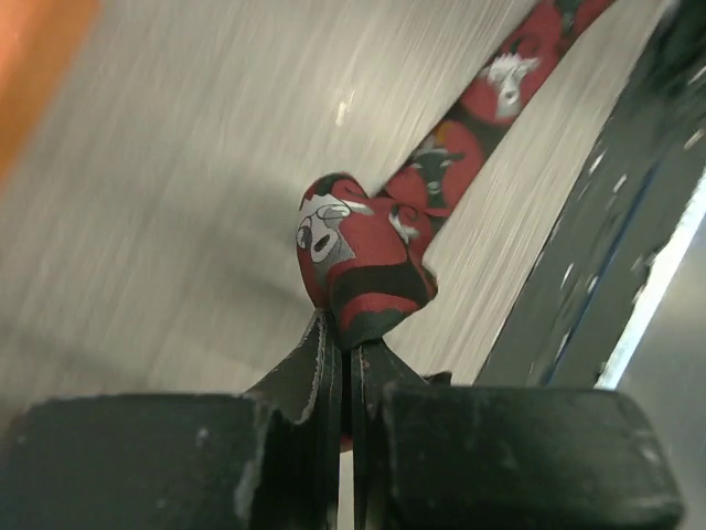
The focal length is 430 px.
[request] What depth would a depth sensor at the camera report for the surface at x=22, y=239, in inches?
[reply] 10.4 inches
[request] How far does the camera sit from the surface at x=563, y=102, in inches?
[reply] 13.2 inches
[request] what is distance of the surface at x=278, y=322 to the camera
Answer in inches.
[reply] 12.1 inches
[request] Which lies at a shorter distance from the camera: the surface at x=265, y=265 or the surface at x=584, y=239?
[reply] the surface at x=265, y=265
[request] Please give distance of the surface at x=265, y=265 from the surface at x=432, y=32. Answer in inches.
[reply] 8.0 inches
[request] Compute the depth of the surface at x=432, y=32 in camera coordinates. Answer in inches.
[reply] 12.0 inches
